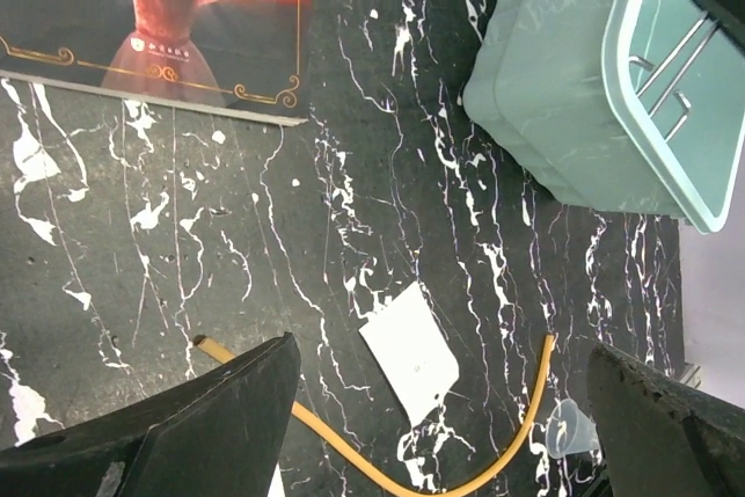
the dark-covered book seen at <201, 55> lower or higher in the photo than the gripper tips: higher
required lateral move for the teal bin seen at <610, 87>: right
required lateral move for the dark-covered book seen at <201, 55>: left
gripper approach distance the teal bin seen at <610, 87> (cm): 17
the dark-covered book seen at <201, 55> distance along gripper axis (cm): 16
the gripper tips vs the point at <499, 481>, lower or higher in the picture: higher
